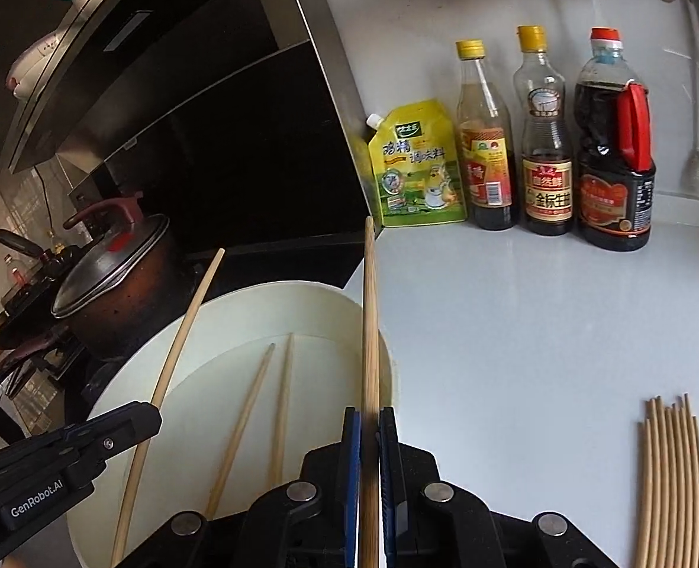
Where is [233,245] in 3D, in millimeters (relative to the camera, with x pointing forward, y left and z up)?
(674, 222, 77)

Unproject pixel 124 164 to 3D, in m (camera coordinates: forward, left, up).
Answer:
(0.652, 0.484, 0.277)

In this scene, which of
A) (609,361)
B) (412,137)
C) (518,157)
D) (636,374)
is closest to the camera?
(636,374)

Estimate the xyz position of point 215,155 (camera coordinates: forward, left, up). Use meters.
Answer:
(0.555, 0.223, 0.219)

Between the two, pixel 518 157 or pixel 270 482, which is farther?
pixel 518 157

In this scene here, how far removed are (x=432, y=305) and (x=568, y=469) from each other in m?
0.219

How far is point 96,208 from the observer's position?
1.209ft

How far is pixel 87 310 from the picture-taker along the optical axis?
0.326 meters

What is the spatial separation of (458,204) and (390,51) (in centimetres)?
24.3

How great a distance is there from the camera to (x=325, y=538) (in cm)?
6.2

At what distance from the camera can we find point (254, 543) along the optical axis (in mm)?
55

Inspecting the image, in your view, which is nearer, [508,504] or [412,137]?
[508,504]

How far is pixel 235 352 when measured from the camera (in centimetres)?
36.5

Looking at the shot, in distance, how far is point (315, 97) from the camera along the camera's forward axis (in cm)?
43.2

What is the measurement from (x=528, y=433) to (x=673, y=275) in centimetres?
27.8

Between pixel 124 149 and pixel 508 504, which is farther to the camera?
pixel 124 149

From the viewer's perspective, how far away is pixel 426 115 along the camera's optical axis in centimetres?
46.9

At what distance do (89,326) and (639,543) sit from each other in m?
0.536

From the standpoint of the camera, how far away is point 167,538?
0.054m

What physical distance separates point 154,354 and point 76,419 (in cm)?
26.6

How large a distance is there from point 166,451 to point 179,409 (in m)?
0.050

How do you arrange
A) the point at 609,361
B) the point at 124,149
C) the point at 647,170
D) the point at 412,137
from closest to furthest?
the point at 609,361, the point at 647,170, the point at 412,137, the point at 124,149

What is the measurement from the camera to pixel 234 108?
484 millimetres
